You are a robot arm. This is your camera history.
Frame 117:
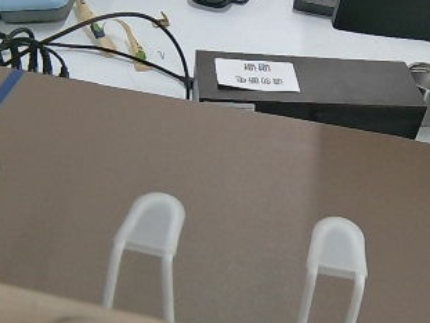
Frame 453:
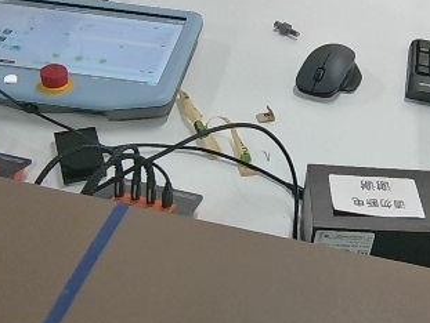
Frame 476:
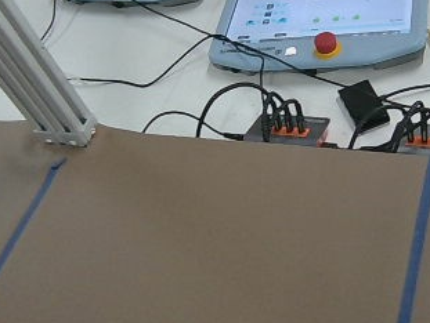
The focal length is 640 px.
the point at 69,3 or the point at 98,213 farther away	The point at 69,3.
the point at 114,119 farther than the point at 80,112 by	207 millimeters.
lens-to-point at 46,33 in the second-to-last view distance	815 millimeters.
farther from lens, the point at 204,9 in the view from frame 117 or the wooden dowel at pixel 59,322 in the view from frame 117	The point at 204,9 in the view from frame 117.
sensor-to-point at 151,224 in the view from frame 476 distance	636 millimeters.
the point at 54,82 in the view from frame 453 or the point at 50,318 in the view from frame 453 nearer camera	The point at 50,318 in the view from frame 453.
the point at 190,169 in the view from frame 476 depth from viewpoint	661 millimeters.
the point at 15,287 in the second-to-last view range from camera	429 millimeters.
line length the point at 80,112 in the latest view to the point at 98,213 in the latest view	114 millimeters.
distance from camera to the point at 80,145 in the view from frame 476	724 millimeters.
